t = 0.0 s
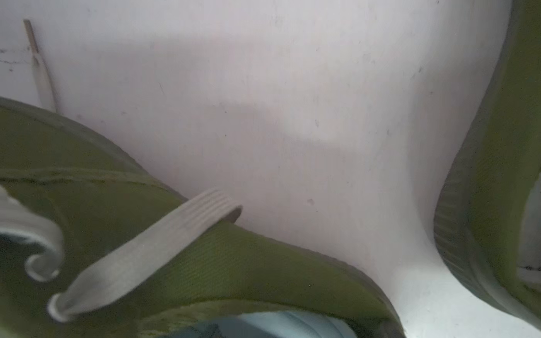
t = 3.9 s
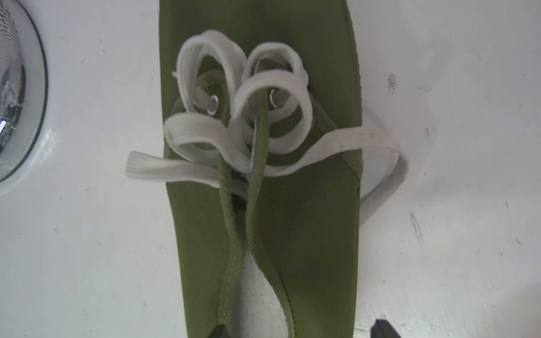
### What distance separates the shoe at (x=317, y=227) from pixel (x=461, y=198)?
8.7 cm.

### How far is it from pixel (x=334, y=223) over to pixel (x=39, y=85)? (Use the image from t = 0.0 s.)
19.2 cm.

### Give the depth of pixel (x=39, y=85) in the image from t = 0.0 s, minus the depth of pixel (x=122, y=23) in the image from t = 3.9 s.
-2.9 cm.

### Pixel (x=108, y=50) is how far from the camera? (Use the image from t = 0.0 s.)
15.9 cm.

